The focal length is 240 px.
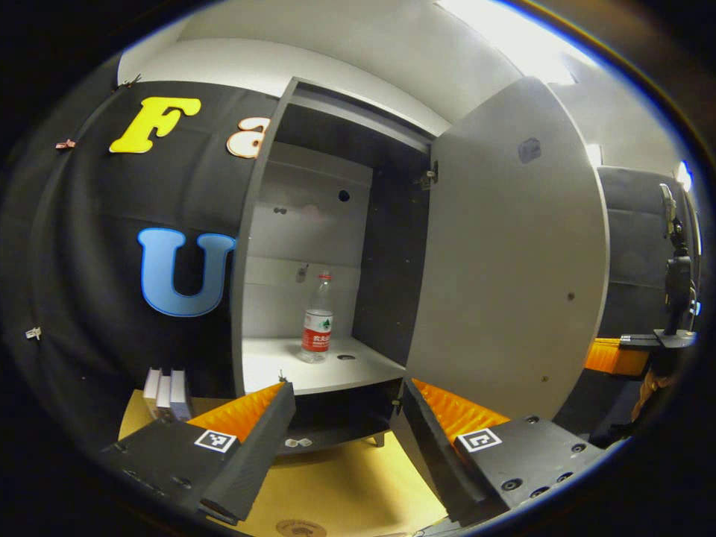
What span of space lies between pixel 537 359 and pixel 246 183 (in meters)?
0.916

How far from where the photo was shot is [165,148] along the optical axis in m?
0.495

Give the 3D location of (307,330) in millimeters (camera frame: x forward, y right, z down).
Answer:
(498, -110, 155)

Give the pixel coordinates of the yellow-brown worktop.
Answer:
(349, 485)

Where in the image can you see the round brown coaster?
(300, 529)

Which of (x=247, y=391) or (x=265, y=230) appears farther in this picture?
(x=265, y=230)

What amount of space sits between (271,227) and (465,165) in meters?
0.496

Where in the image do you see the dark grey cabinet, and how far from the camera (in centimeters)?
(326, 245), 67.3 centimeters

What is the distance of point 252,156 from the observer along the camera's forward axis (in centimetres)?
70.7

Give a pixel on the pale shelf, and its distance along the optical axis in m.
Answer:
(312,369), 0.454 m

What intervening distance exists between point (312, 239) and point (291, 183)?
191 millimetres

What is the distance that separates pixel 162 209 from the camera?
52.7cm

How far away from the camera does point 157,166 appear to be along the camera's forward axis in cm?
49.1

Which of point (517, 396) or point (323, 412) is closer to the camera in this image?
point (517, 396)

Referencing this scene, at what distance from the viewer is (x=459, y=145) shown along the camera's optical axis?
408 millimetres

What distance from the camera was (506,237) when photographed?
33.1 cm

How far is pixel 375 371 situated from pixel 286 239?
17.20 inches

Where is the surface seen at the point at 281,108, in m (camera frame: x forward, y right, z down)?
(0.293, -0.121, -0.300)

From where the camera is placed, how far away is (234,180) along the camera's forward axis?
671 millimetres

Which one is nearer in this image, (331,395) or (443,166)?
(443,166)

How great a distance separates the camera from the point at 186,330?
0.589 metres
